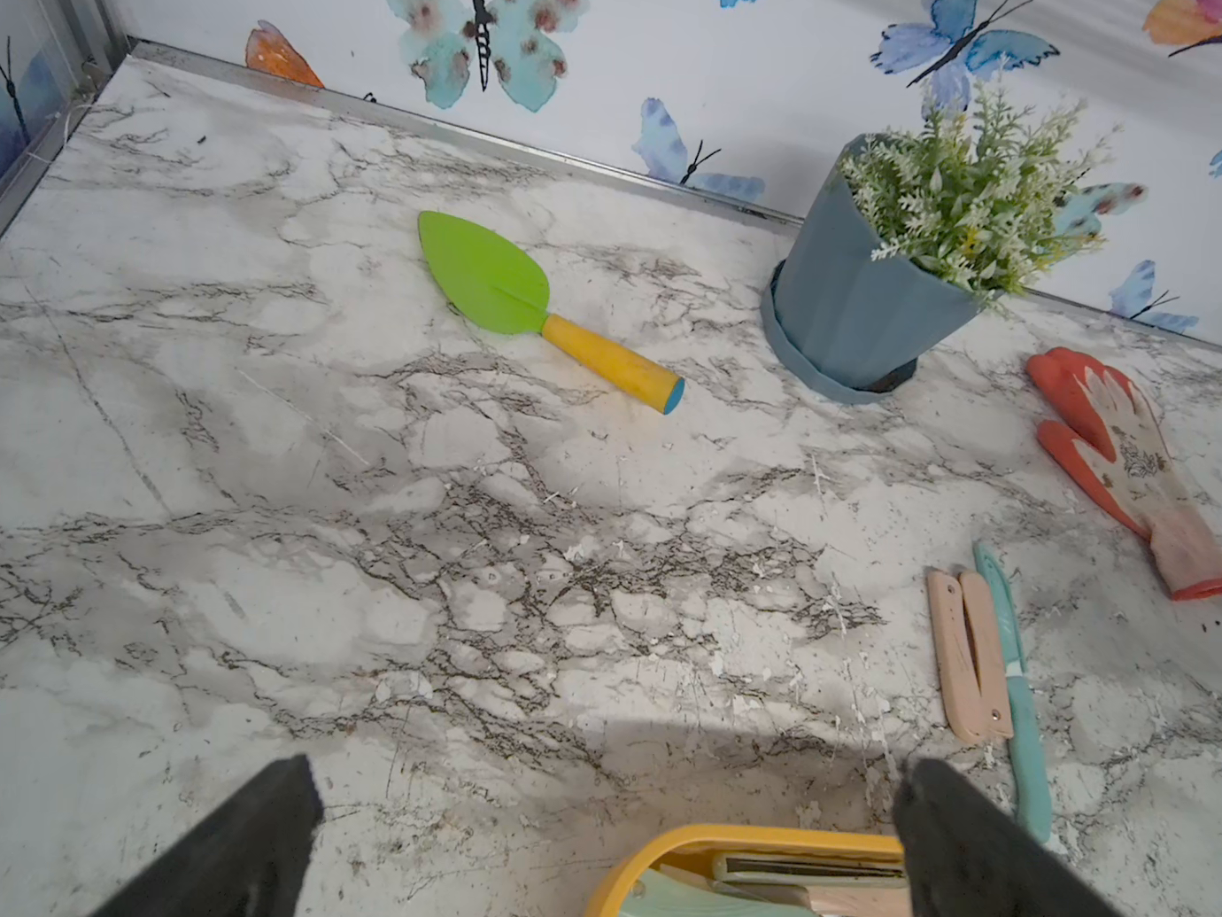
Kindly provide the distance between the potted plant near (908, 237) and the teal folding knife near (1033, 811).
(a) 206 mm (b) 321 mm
(b) 321 mm
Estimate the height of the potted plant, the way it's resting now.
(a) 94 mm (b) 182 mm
(b) 182 mm
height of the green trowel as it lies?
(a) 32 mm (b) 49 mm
(a) 32 mm
